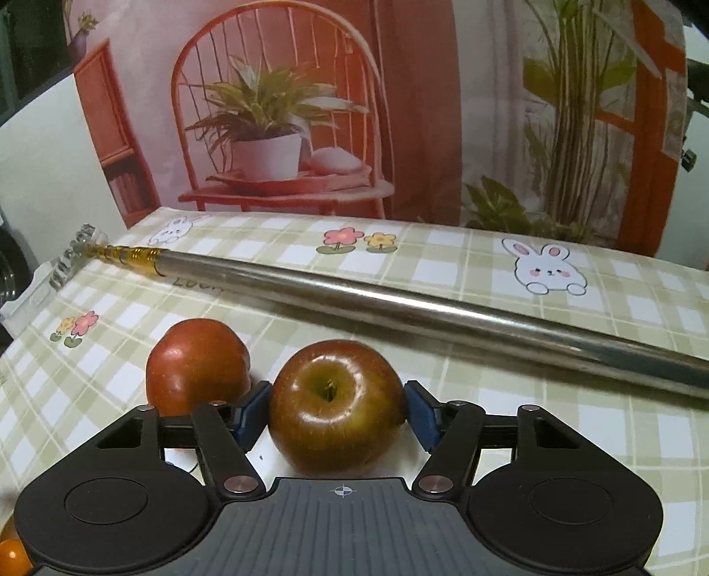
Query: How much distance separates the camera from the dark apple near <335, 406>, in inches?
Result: 4.5
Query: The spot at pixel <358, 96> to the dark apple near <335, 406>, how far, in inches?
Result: 18.4
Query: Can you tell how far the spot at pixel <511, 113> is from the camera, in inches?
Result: 14.1
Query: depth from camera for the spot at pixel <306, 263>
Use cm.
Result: 30.3
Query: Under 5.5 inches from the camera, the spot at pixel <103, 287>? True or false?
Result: False
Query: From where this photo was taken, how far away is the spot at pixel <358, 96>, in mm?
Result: 420
